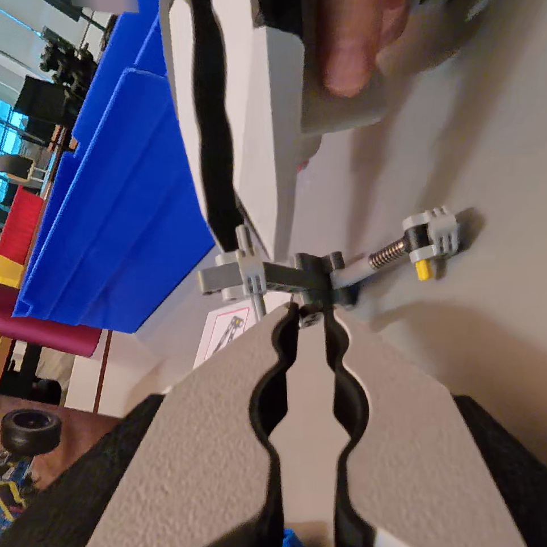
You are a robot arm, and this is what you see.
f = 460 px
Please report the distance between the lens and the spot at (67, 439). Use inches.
Approx. 12.8 in.
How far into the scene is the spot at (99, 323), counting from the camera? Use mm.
Approx. 449 mm.
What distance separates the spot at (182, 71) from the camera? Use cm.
Approx. 19.4 cm.
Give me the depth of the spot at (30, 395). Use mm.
Approx. 1945 mm.
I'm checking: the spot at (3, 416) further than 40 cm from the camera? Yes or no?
No.
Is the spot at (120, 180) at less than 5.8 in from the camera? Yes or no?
No.
